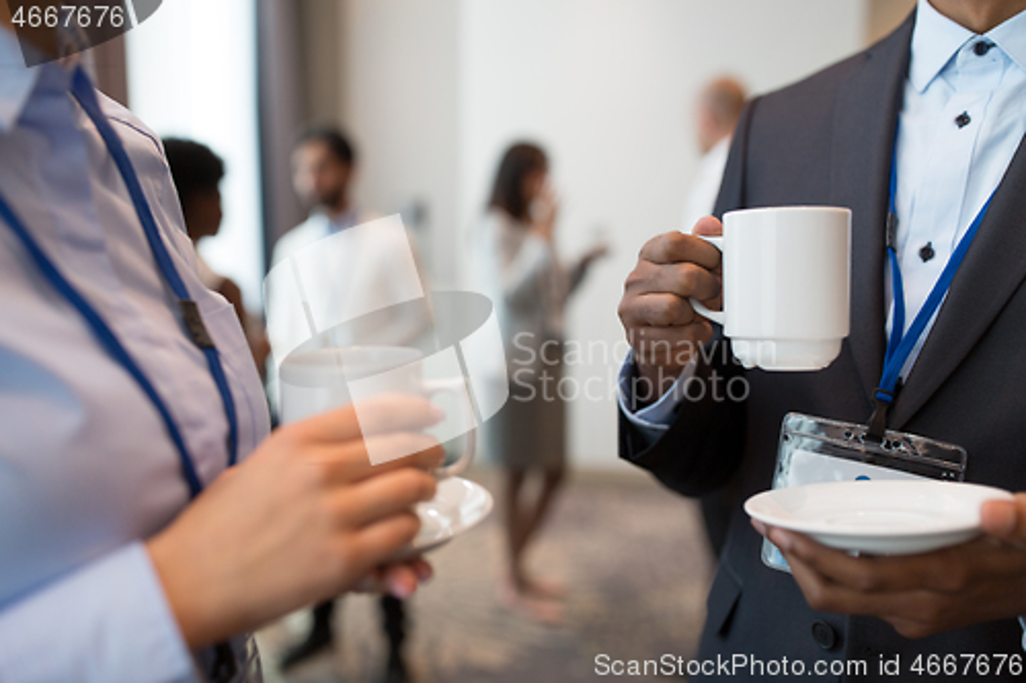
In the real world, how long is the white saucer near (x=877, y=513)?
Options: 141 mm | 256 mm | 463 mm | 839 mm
141 mm
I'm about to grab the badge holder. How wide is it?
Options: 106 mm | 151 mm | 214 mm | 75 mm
106 mm
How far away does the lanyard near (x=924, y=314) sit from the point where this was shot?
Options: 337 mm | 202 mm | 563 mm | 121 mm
563 mm
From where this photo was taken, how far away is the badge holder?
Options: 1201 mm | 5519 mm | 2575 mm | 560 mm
560 mm
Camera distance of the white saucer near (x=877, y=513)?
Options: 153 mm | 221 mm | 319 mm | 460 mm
460 mm
